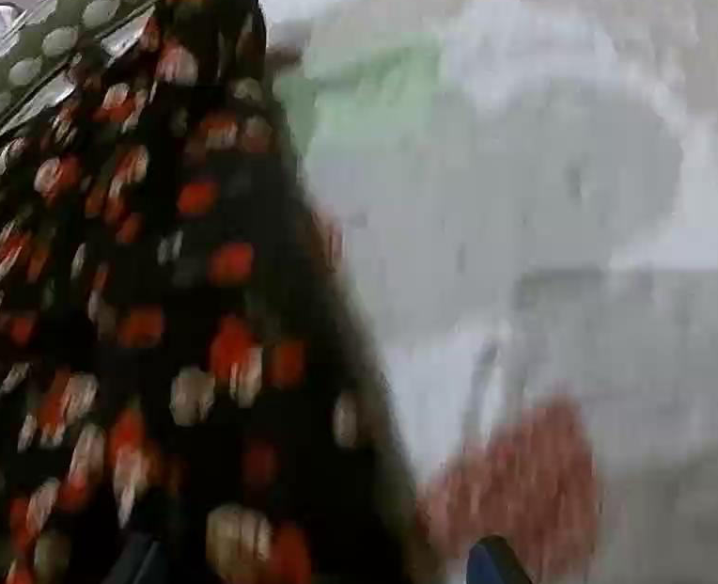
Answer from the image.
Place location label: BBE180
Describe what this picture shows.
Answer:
A blurry close view shows a black fabric item with red and cream spots beside a pale surface with grey, green and reddish patches, with two dark gripper tips at the bottom edge.
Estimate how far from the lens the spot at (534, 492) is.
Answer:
Approx. 4.5 inches.
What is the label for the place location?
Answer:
BBE180
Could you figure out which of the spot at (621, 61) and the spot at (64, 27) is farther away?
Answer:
The spot at (64, 27).
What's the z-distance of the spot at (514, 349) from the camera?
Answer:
Approx. 5.4 inches.
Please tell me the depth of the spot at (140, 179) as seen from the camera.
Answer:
Approx. 7.7 inches.
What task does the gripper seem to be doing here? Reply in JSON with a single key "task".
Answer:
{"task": "handling or moving toward a dark patterned fabric item on a light patterned surface"}
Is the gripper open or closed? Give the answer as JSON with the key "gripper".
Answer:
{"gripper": "open"}
